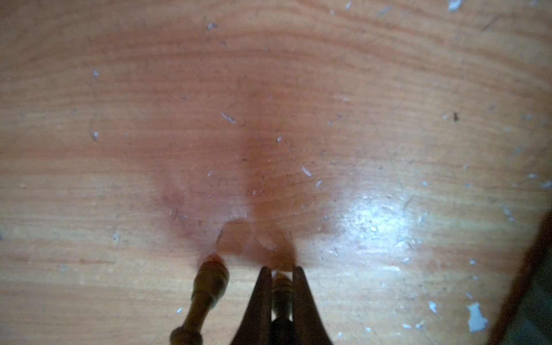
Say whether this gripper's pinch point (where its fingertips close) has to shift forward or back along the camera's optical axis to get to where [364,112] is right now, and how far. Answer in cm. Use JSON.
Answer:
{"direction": "back", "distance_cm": 1.8}

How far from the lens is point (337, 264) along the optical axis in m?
0.099

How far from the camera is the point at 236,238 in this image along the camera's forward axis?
0.320ft

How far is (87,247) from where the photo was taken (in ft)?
0.345

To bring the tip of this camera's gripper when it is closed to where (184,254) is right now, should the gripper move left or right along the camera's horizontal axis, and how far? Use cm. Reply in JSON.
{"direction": "left", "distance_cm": 5.0}

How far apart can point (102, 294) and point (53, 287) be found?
0.097 feet

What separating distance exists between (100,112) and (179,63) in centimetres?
4.2

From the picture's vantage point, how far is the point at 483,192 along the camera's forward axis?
0.084 meters

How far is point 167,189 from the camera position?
0.092 meters

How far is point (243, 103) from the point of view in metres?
0.079

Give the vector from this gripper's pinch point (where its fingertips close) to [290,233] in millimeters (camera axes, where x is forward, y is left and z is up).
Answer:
(0, -5, 20)

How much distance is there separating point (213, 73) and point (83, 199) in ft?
0.295

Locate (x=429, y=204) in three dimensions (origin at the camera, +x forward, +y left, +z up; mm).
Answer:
(87, -67, -16)

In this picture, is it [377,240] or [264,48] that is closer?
[264,48]

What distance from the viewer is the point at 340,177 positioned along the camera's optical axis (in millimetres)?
85

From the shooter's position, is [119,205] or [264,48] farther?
[119,205]

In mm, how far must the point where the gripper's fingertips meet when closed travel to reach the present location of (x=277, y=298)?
11

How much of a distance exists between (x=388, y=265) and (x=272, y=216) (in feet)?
0.207

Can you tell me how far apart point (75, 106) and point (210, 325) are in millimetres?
128

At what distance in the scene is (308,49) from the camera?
72 mm

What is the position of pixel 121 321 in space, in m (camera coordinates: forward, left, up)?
(0.121, 0.099, -0.091)

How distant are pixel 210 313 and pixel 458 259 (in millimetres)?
136

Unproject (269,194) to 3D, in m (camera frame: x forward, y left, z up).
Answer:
(0.090, 0.004, -0.012)

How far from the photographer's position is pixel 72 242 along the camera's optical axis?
0.105 m
